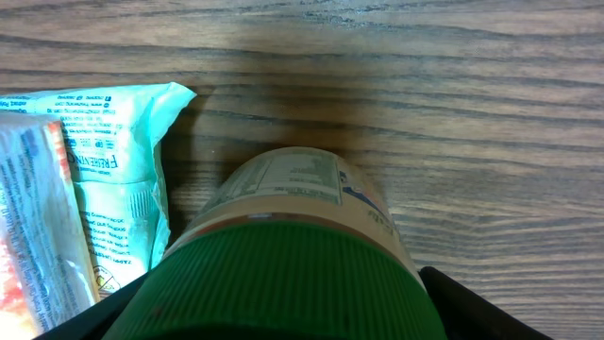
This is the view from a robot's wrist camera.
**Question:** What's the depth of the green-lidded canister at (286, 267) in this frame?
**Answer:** 2.1 in

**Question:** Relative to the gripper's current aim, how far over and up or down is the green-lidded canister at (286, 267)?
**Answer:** left by 0.1 in, then up by 1.3 in

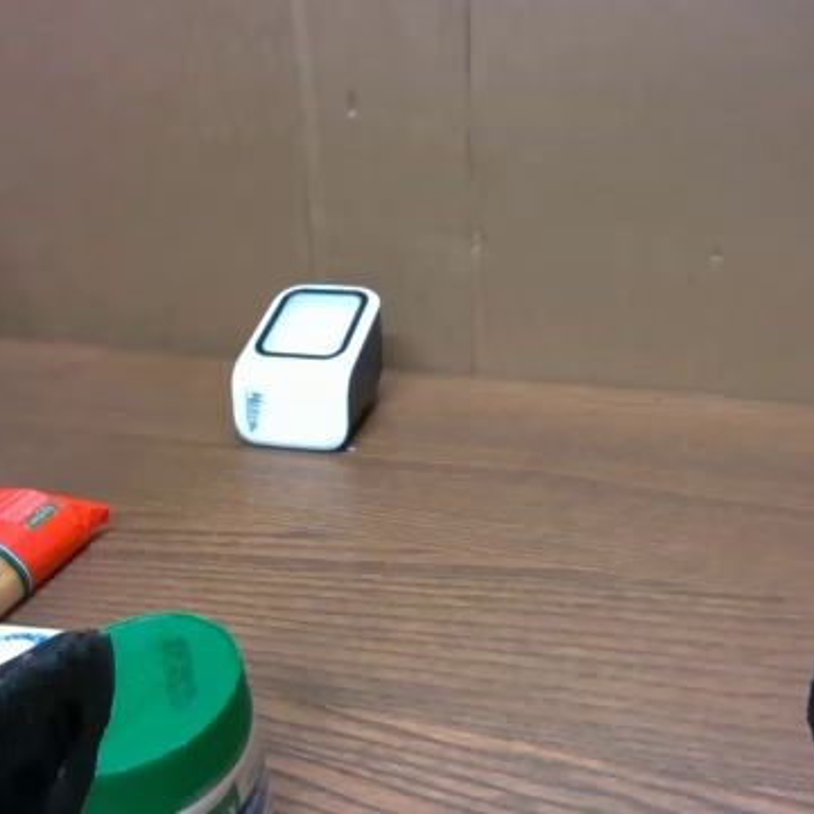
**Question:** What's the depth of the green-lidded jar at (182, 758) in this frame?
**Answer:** 8.2 in

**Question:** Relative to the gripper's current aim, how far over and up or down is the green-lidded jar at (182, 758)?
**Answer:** left by 3.2 in, then down by 4.3 in

